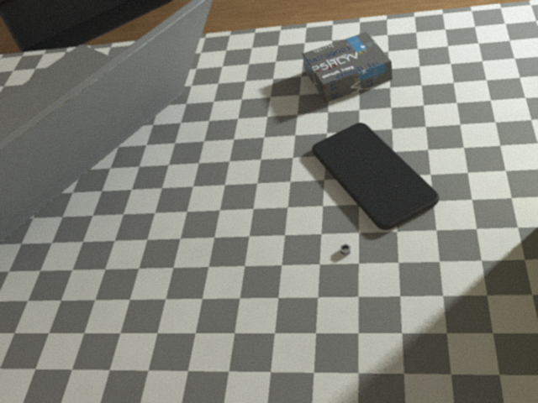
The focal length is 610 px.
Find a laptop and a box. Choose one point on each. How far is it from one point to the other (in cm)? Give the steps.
Laptop: at (88, 111), depth ~ 59.1 cm
Box: at (347, 66), depth ~ 73.3 cm
Difference in the image plane ~ 27.9 cm
Depth difference = 73.3 - 59.1 = 14.2 cm
Distance = sqrt(difference in the image plane**2 + depth difference**2) = sqrt(27.9**2 + 14.2**2) = 31.3 cm
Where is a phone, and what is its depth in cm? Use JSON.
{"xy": [375, 175], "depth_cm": 63.6}
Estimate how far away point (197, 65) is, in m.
0.842
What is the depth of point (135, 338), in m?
0.566
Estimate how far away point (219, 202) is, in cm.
66.1
